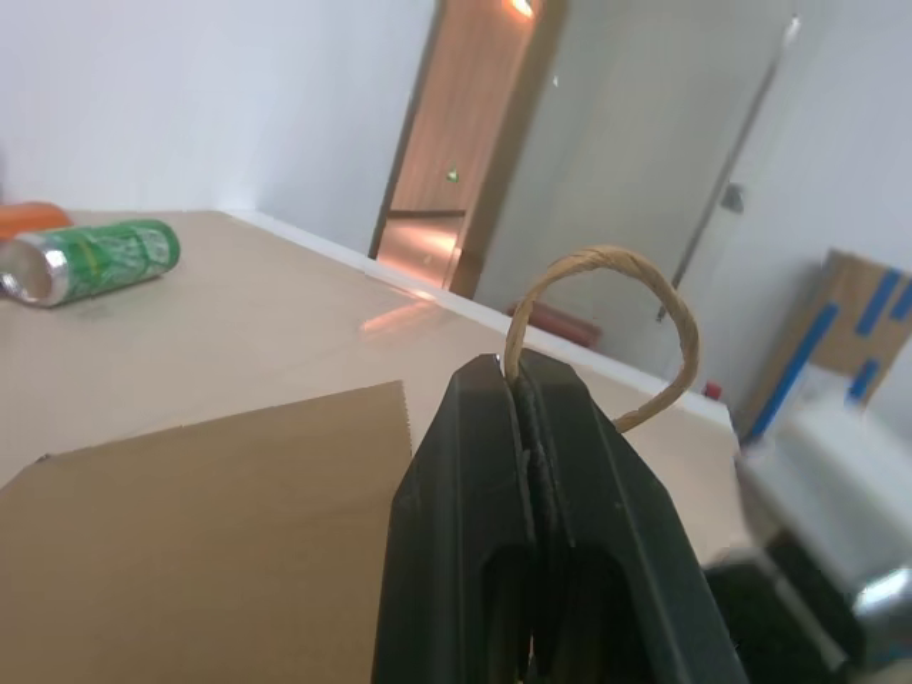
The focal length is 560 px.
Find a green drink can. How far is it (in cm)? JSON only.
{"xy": [90, 258], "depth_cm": 43.7}
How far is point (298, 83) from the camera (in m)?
0.898
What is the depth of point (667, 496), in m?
0.063
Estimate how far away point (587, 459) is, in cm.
6.4
